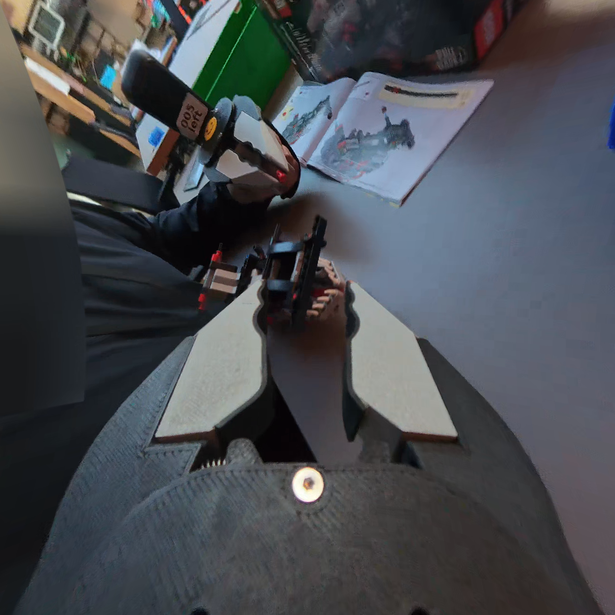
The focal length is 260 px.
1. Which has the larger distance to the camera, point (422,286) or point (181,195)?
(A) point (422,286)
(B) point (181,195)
B
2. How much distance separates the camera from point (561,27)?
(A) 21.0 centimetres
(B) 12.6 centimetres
A
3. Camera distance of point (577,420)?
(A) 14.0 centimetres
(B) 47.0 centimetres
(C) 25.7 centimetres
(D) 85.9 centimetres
A
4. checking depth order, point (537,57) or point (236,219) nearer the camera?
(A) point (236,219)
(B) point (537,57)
B
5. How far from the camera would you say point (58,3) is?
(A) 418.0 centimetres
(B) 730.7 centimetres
A
